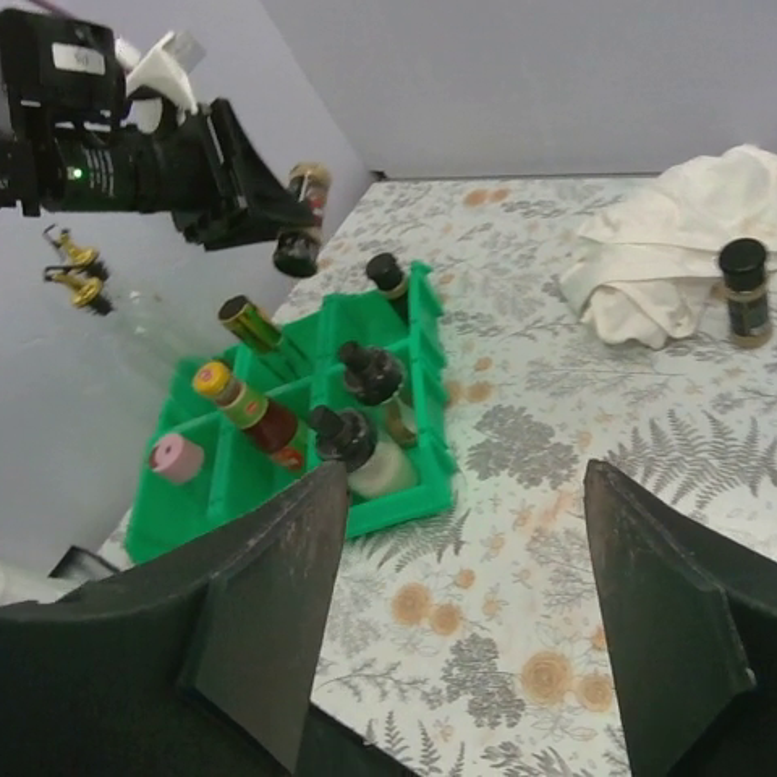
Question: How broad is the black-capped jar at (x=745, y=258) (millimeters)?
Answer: 33 mm

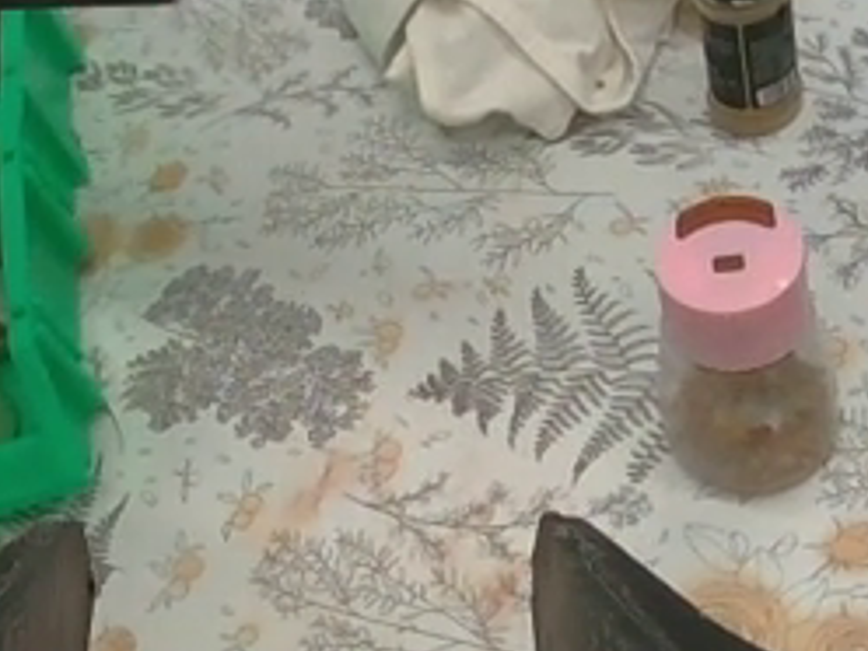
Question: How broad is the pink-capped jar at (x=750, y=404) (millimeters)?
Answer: 51 mm

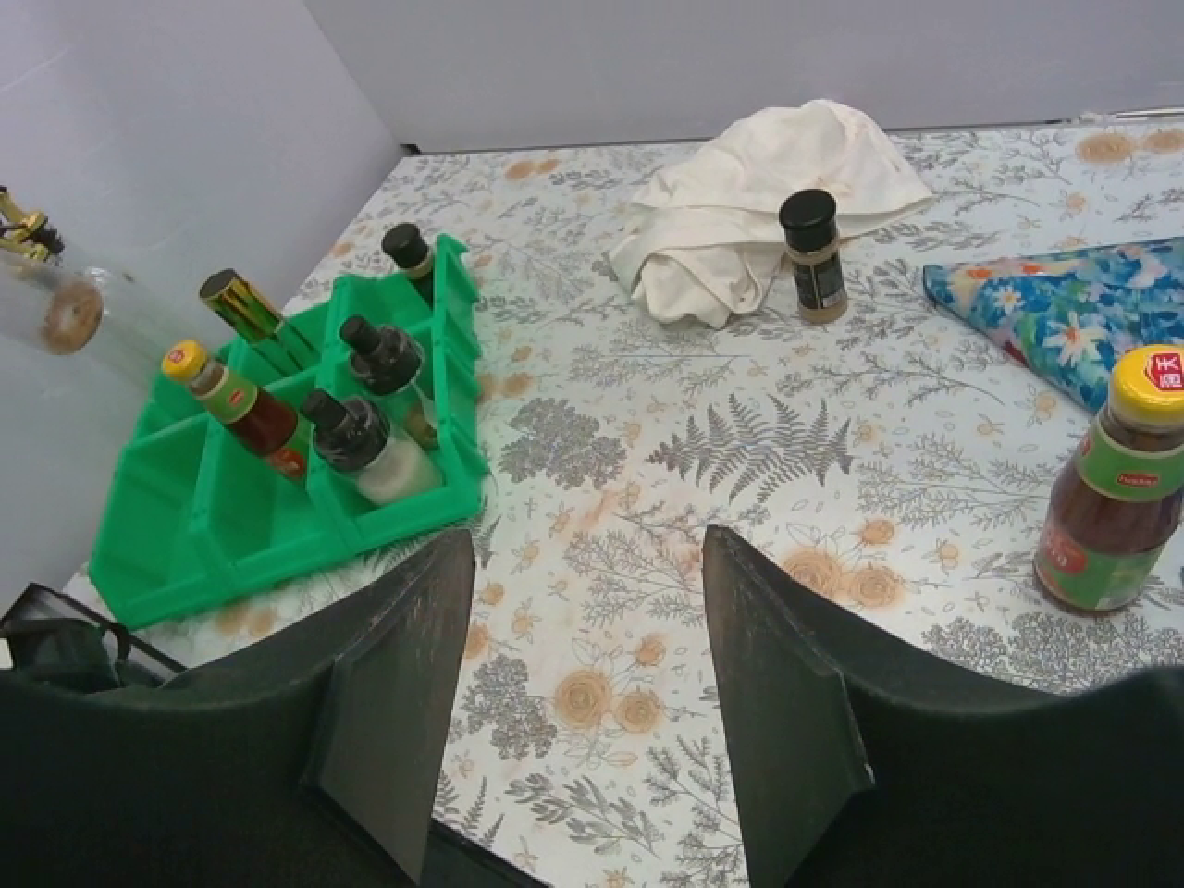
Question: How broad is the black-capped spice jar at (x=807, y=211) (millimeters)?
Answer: 34 mm

